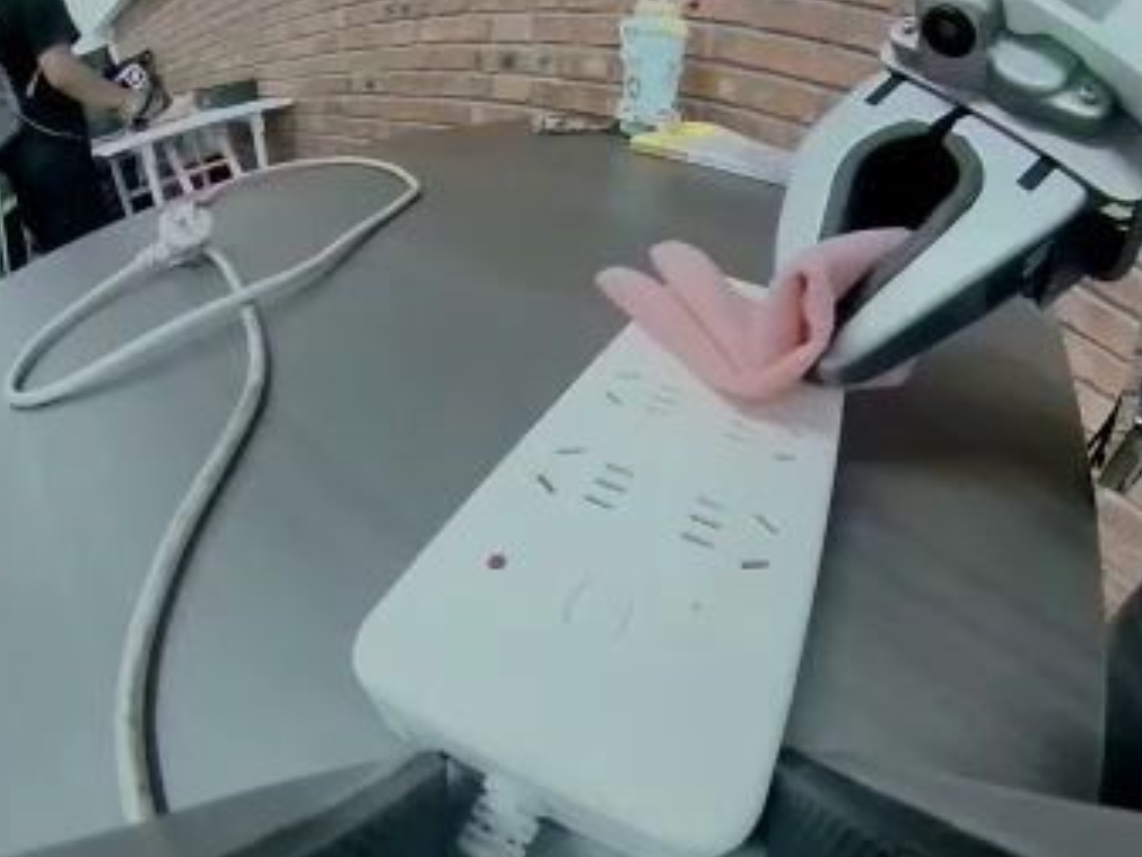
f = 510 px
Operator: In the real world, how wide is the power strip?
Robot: About 84 mm.
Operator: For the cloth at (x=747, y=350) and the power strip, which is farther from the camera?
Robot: The cloth.
